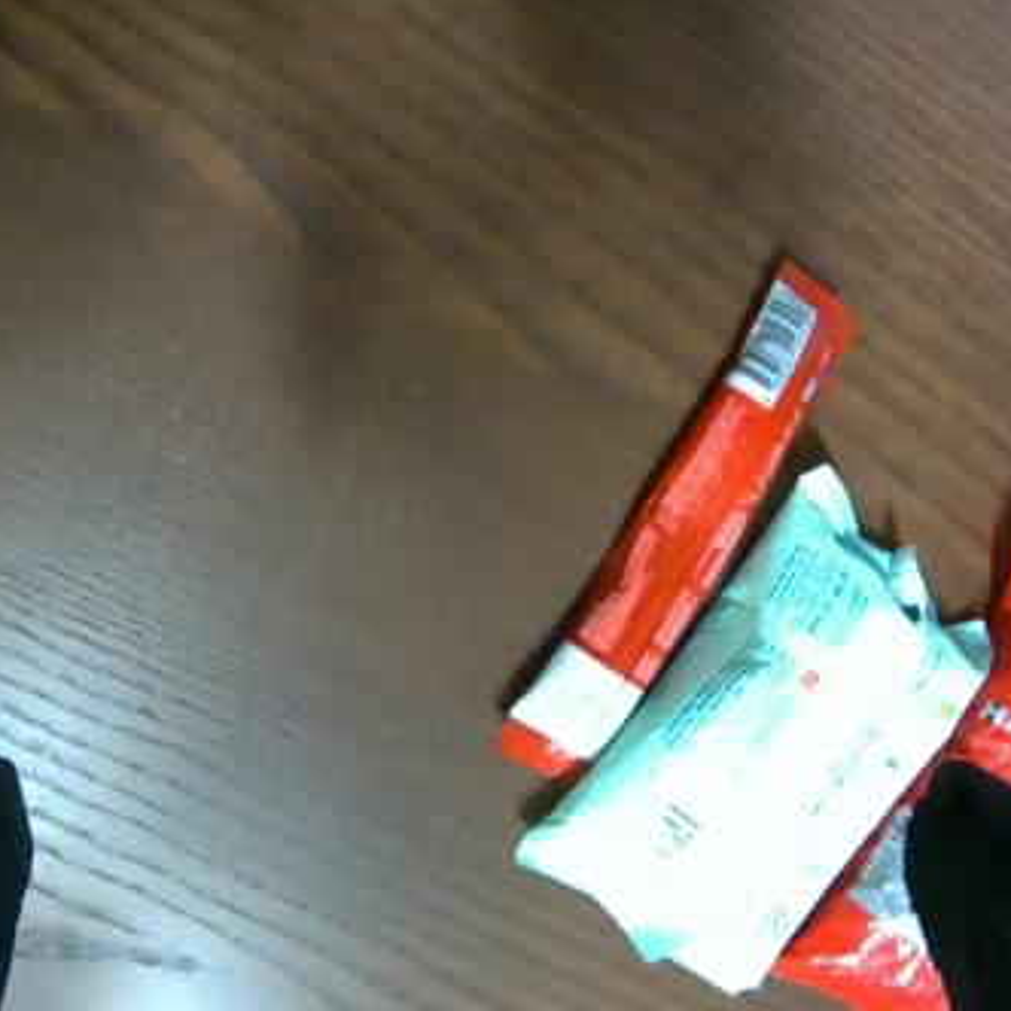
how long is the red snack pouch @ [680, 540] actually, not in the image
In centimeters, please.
approx. 15.5 centimetres

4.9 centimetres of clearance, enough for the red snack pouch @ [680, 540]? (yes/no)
yes

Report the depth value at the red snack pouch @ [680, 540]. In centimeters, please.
approx. 26.8 centimetres

